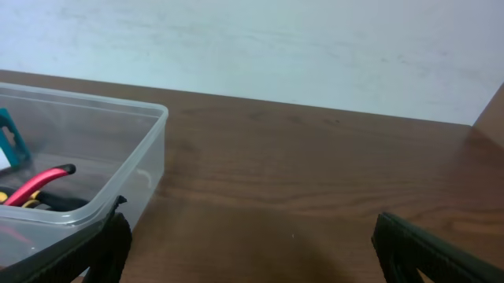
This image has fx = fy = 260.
how far do the fingers have to go forward to get to the container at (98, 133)
(A) 12.4 centimeters
(B) 23.8 centimeters
(B) 23.8 centimeters
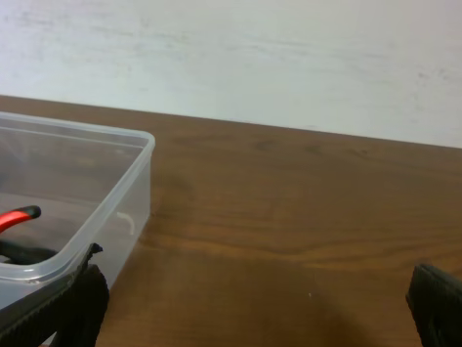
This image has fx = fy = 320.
how far do the fingers have to go forward to get to the container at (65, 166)
(A) 16.2 centimeters
(B) 23.8 centimeters
(B) 23.8 centimeters
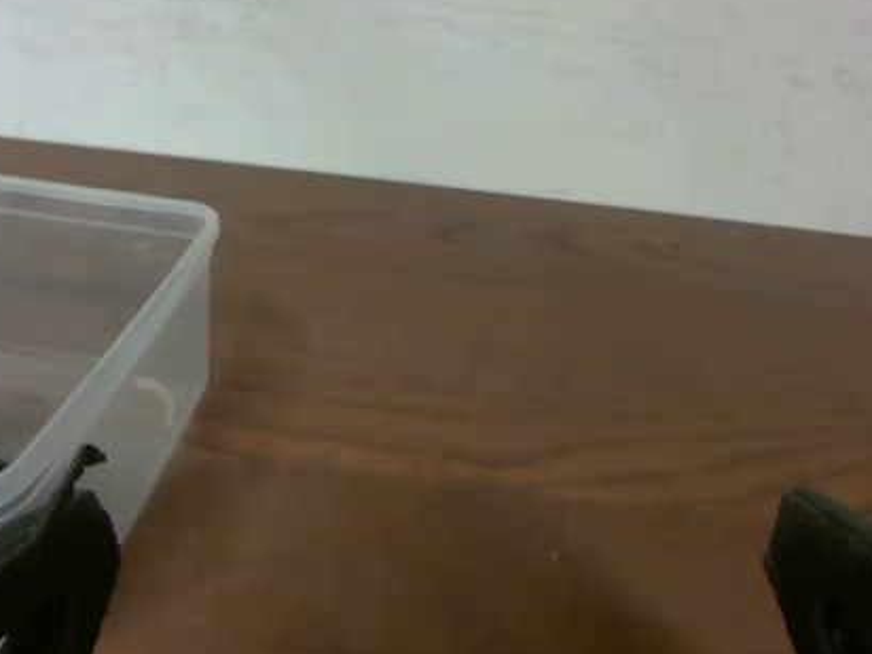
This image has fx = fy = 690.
how far do the fingers have to go forward to get to the container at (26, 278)
(A) 122.1 centimeters
(B) 41.1 centimeters
(C) 23.9 centimeters
(D) 70.9 centimeters
(C) 23.9 centimeters
